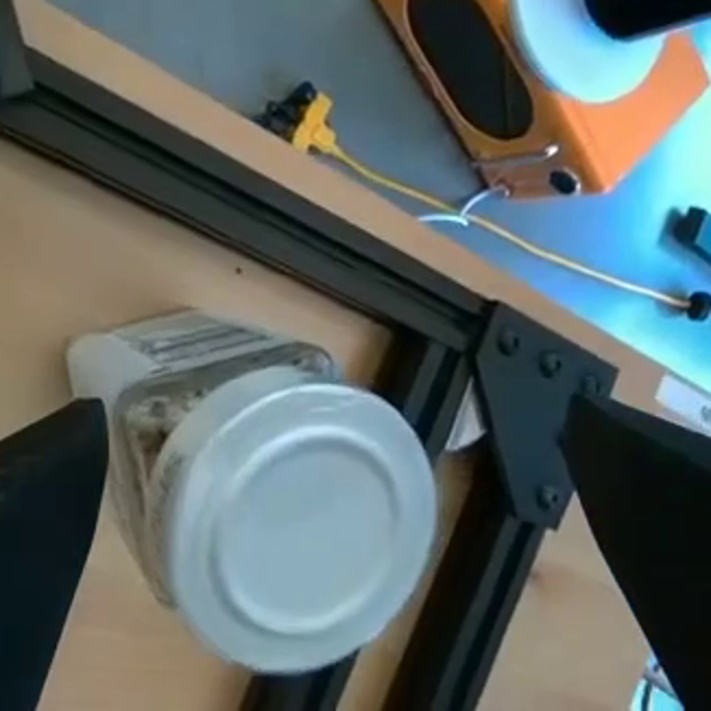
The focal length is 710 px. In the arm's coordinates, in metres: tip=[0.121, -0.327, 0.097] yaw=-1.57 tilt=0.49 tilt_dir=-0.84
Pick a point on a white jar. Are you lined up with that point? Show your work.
White jar: at (273, 483)
Spot straight below the gripper: (334, 438)
Gap right in the image: about -0.010 m
Gap up in the image: about -0.006 m
Image right, in the arm's axes = (cos(yaw), sin(yaw)) = (cos(-1.57), sin(-1.57)) = (0.001, -1.000)
Image up, in the arm's axes = (-sin(yaw), cos(yaw)) = (1.000, 0.001)
Move = gap right * image right + gap up * image up = -0.010 * (0.001, -1.000) + (-0.006) * (1.000, 0.001) = (-0.006, 0.010) m
Goal = tip + move = (0.121, -0.327) + (-0.006, 0.010) = (0.115, -0.317) m
Distance to move = sqrt((-0.006)^2 + 0.010^2) = 0.012 m
Lined up (within 0.02 m)? 0.012 < 0.02, so yes
